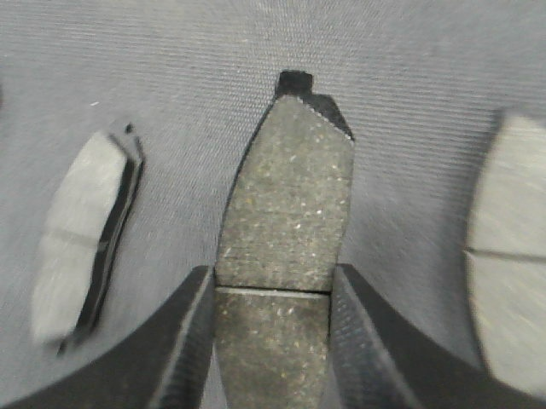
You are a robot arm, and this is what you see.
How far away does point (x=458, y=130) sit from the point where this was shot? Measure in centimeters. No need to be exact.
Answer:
around 18 cm
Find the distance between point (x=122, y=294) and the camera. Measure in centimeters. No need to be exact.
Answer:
around 21 cm
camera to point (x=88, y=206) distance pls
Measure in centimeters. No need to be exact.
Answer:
around 21 cm
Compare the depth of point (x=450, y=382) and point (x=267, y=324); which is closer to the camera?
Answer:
point (x=450, y=382)
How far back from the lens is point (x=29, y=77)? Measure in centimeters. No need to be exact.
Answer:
around 25 cm
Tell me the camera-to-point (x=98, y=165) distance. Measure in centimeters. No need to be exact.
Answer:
around 21 cm
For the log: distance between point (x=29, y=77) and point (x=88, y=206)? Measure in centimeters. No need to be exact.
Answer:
around 10 cm
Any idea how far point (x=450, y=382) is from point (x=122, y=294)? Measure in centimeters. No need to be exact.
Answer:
around 18 cm
